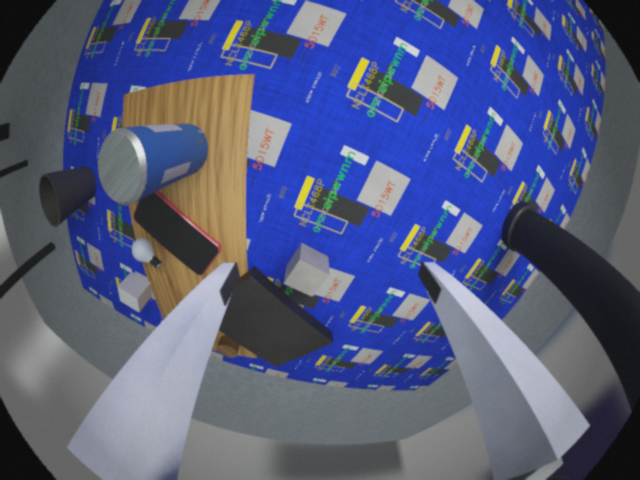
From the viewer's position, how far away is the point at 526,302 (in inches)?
53.67

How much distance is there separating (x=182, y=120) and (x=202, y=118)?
30 millimetres

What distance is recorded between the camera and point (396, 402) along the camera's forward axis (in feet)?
6.691

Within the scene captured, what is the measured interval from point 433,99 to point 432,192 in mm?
121

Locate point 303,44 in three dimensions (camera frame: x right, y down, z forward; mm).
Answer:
(-18, -216, 177)

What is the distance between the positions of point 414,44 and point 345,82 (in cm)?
10.6

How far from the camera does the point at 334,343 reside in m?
0.393

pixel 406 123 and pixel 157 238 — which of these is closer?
pixel 406 123

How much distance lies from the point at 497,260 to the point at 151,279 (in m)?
0.638

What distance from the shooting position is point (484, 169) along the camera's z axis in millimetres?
244

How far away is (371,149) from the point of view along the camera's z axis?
0.237 metres

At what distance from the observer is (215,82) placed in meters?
0.191

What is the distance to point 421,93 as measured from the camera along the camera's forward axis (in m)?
0.203

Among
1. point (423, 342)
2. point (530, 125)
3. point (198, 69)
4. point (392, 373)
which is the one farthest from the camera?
point (392, 373)

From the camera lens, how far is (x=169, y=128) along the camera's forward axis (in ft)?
0.516

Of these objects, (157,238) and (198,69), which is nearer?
(198,69)

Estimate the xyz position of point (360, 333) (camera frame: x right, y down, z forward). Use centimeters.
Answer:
(7.5, 17.3, 38.2)

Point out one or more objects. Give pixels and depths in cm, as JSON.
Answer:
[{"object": "cup", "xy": [78, 197], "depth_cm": 19.1}, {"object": "bulb", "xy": [145, 252], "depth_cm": 25.9}, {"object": "block", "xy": [307, 270], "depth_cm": 26.1}, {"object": "phone", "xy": [176, 232], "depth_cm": 26.9}, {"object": "cylinder", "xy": [227, 347], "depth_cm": 36.0}, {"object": "can", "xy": [149, 159], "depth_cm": 12.6}]
